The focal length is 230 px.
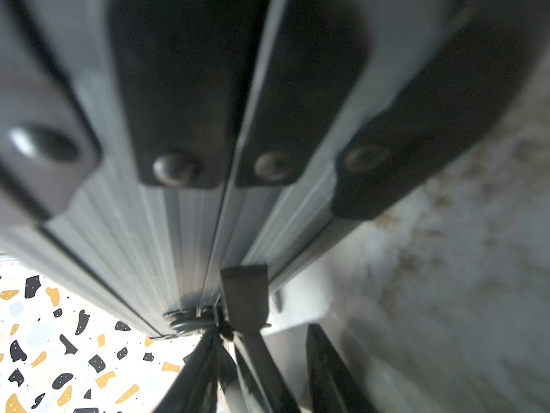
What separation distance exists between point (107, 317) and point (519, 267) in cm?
87.0

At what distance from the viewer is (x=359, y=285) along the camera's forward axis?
0.083m

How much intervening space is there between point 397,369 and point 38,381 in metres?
0.891

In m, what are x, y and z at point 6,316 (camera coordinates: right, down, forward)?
(-0.729, 0.279, 0.590)

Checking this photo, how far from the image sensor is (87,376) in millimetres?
596

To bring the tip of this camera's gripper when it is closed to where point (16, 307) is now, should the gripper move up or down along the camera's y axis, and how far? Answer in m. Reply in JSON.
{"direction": "down", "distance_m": 0.211}

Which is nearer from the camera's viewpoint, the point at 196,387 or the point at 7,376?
the point at 196,387

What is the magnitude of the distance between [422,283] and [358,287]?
2.5cm

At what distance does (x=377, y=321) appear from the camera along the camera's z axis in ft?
0.247

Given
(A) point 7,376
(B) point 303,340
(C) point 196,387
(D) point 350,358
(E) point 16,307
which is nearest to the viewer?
(C) point 196,387

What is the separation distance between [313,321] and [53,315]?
0.855m

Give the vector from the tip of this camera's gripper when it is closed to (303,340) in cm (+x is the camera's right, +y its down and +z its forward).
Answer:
(1.8, 1.5, 2.7)

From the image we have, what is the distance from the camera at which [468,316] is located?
5.2cm

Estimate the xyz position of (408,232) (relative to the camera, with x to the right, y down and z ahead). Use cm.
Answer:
(3.6, 0.7, 6.5)

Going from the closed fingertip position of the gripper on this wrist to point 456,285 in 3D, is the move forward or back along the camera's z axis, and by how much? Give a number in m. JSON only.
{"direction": "back", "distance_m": 0.042}

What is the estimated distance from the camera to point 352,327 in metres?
0.087

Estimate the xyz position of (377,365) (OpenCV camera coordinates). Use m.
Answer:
(0.032, 0.047, 0.075)

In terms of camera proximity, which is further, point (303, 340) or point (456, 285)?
point (303, 340)

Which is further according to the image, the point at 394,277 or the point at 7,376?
the point at 7,376

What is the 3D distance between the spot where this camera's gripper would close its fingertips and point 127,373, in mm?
767

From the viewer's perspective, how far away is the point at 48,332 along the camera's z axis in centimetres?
60.5

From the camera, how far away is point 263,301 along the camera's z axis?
0.084 metres

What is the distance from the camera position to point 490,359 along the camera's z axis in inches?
1.90

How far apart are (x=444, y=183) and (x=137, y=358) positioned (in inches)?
32.92

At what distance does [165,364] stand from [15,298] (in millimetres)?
451

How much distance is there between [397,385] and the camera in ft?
0.225

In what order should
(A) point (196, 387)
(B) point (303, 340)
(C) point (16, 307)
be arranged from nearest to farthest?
1. (A) point (196, 387)
2. (B) point (303, 340)
3. (C) point (16, 307)
